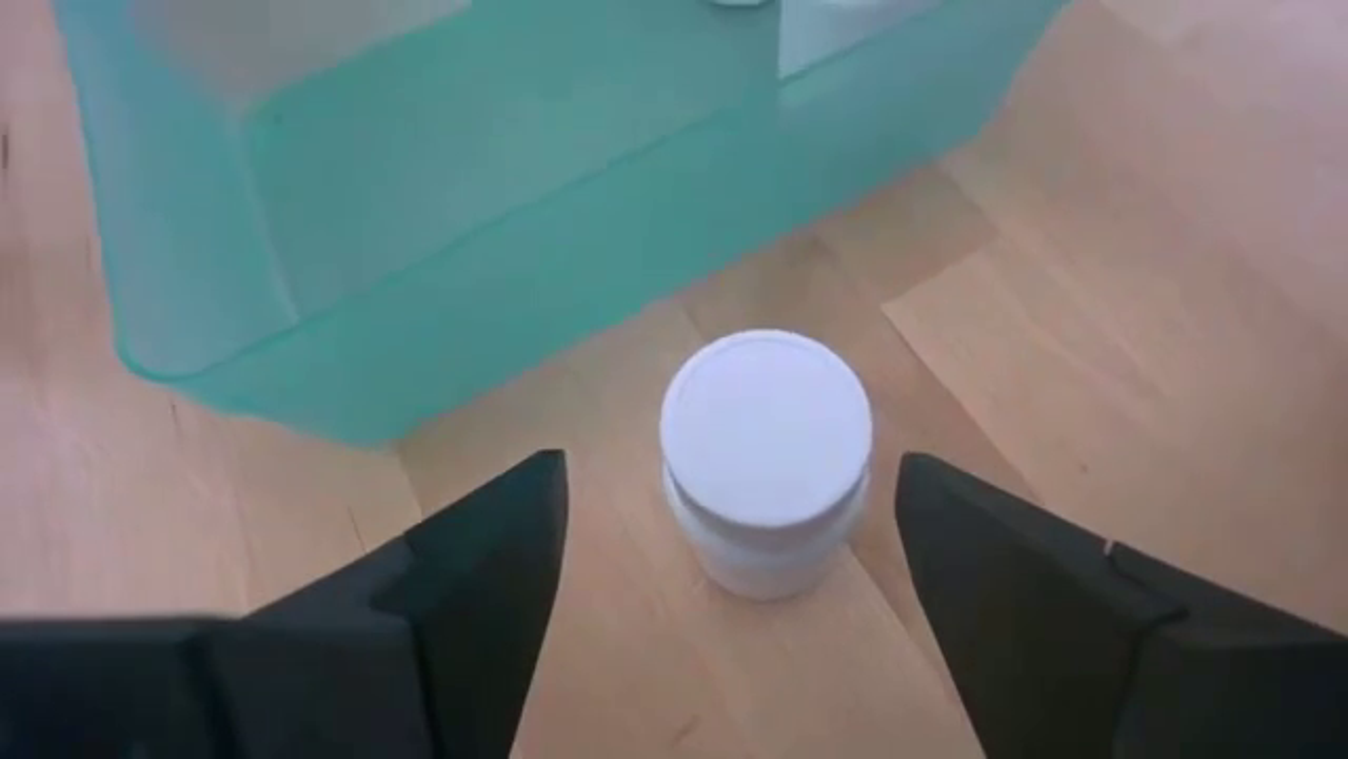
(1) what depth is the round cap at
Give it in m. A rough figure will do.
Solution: roughly 0.11m
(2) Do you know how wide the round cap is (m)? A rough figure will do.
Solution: roughly 0.03m
